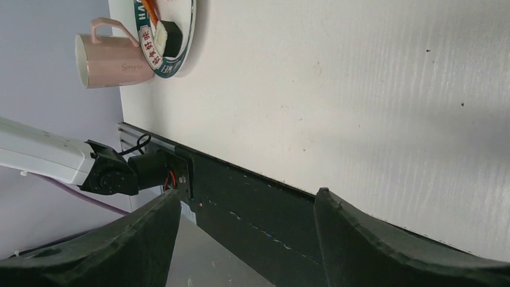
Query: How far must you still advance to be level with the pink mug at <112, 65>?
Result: Approx. 0.327 m
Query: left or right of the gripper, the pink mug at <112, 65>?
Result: Left
